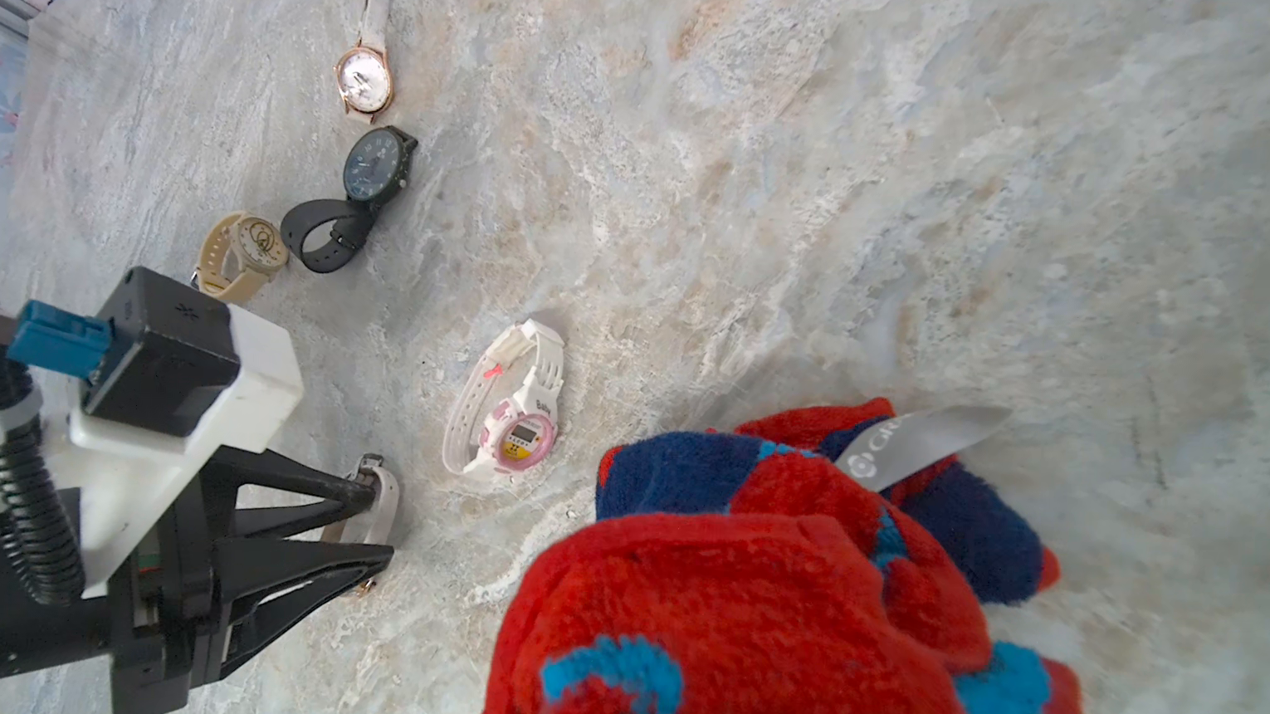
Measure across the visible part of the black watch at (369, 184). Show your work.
Actual size ≈ 9.0 cm
Endpoints: (298, 257), (414, 139)
Apparent size = √((414 − 298)² + (257 − 139)²) = 165 px
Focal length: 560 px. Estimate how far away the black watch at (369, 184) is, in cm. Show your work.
Distance = focal length × actual size ÷ apparent size = 560 × 9.0 ÷ 165 = 30.5 cm
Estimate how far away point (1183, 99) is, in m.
0.158
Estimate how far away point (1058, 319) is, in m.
0.166
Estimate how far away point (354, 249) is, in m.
0.307
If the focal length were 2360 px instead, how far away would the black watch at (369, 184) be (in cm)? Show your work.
Distance = focal length × actual size ÷ apparent size = 2360 × 9.0 ÷ 165 = 128.7 cm
